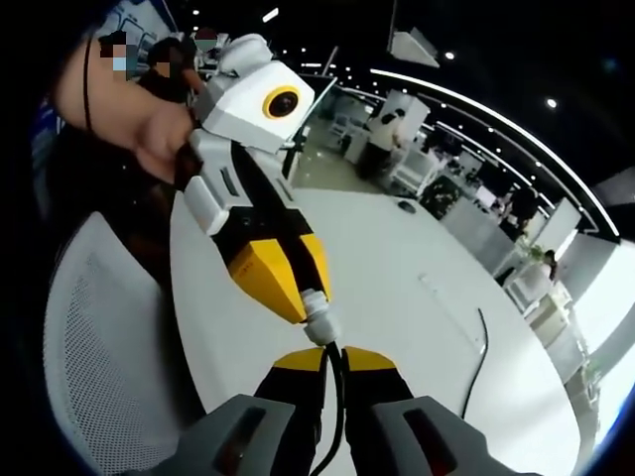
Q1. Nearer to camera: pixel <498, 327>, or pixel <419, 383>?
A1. pixel <419, 383>

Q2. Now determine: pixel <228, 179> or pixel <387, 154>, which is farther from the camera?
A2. pixel <387, 154>

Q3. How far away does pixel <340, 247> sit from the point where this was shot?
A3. 53.0 centimetres

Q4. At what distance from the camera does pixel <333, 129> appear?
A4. 417.3 centimetres

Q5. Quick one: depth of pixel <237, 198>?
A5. 10.9 centimetres

